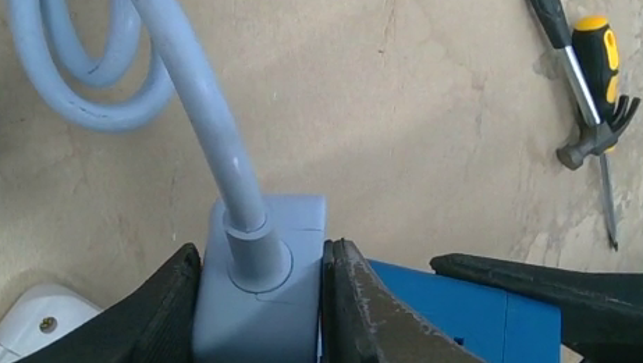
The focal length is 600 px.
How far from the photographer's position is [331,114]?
294 mm

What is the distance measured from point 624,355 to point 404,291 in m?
0.076

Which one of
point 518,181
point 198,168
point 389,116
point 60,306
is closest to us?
point 60,306

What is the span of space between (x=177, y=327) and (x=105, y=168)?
13.4 centimetres

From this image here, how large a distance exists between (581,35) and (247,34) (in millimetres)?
252

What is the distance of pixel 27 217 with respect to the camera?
210 millimetres

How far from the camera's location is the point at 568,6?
416 mm

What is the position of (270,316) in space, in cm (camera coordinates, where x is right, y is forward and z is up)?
(-1.1, 12.3, -2.7)

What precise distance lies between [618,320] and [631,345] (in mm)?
16

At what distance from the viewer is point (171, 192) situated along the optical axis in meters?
0.245

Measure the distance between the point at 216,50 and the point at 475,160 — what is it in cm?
19.0

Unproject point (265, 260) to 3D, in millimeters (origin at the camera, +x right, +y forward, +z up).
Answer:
(-11, 121, -16)

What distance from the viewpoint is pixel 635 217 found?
52.3cm

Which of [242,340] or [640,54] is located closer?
[242,340]

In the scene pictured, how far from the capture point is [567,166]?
42.8cm

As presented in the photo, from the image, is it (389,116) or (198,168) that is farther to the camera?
(389,116)

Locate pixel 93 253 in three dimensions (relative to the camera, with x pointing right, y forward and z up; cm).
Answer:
(-8.8, 22.8, -2.8)

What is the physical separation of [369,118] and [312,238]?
0.613ft

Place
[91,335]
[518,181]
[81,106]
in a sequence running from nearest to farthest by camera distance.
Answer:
[91,335] → [81,106] → [518,181]

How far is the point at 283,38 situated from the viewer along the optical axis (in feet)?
0.882

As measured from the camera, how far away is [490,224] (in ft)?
1.279

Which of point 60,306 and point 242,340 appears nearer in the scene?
point 242,340

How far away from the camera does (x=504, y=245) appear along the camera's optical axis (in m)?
0.403
